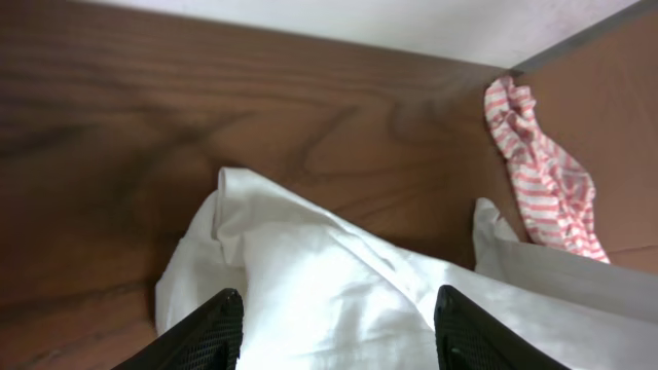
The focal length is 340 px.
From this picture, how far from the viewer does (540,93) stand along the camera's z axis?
69.8 cm

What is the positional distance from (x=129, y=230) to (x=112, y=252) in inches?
0.43

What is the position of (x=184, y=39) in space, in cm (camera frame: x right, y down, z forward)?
(-8.6, -8.5, 19.3)

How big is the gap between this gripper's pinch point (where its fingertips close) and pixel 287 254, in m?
0.05

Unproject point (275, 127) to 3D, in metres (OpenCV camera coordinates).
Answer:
(-0.037, -0.038, 0.220)

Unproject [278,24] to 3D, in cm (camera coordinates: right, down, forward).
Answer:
(-3.9, -11.9, 24.5)

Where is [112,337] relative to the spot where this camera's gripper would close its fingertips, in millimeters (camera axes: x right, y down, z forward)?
(-85, 26, 34)

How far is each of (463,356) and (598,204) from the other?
0.76 m

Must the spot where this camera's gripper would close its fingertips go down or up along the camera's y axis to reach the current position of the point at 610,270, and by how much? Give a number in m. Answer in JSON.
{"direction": "down", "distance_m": 0.036}

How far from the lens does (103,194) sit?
142mm

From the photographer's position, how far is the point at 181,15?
197 millimetres

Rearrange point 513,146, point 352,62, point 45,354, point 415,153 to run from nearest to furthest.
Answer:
point 45,354
point 352,62
point 415,153
point 513,146

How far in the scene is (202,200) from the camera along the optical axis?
17.1 centimetres

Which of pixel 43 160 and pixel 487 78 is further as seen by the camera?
pixel 487 78

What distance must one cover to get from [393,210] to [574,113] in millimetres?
602

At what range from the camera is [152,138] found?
0.16 meters

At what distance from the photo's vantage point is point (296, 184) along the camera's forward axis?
0.22 metres

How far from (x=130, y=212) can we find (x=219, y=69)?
0.336ft

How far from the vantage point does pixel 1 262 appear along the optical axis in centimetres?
11.5

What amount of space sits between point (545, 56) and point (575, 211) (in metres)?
0.33

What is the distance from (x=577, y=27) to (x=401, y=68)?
1.503ft

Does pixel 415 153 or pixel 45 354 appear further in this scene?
pixel 415 153

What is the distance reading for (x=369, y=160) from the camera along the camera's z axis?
0.915 feet

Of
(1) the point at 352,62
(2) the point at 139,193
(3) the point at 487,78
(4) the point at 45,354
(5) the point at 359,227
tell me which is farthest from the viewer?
(3) the point at 487,78

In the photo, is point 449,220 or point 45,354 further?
point 449,220

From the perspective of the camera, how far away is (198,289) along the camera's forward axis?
136 millimetres

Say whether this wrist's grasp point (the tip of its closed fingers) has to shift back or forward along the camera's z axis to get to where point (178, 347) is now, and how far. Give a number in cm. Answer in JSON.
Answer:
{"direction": "back", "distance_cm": 3.4}
